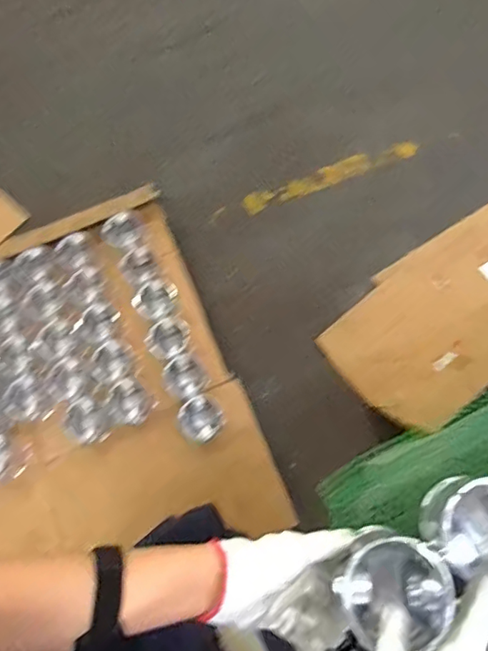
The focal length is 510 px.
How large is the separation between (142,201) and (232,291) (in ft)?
1.180

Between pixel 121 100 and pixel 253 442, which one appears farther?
pixel 121 100

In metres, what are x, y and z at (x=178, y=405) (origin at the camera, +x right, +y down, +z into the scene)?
(-0.157, 0.189, 1.258)

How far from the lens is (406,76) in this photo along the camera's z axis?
2131 millimetres

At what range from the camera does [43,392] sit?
1.214 m

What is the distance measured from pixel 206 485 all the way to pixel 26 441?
45.7 cm

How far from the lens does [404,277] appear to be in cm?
141.2

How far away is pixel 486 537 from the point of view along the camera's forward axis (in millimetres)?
507

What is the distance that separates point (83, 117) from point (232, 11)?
2.191 feet

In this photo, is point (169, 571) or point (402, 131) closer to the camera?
point (169, 571)

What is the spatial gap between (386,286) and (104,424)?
820 mm

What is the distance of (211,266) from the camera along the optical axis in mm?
1499

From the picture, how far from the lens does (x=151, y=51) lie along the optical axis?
1694 millimetres

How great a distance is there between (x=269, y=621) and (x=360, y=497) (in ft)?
0.486

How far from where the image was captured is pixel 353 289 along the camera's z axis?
143.0cm

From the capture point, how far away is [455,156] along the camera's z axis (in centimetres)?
145.9

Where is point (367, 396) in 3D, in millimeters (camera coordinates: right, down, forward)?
(332, 186, 1386)

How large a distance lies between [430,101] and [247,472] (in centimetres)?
181.1

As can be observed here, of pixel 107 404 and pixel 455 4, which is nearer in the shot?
pixel 107 404

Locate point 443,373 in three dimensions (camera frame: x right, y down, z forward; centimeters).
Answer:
(48.5, 11.4, 124.9)

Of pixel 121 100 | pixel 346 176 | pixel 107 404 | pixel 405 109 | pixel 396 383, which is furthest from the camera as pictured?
pixel 405 109

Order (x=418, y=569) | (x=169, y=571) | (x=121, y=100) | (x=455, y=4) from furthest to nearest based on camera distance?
1. (x=455, y=4)
2. (x=121, y=100)
3. (x=418, y=569)
4. (x=169, y=571)

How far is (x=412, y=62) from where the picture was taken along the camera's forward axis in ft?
6.938
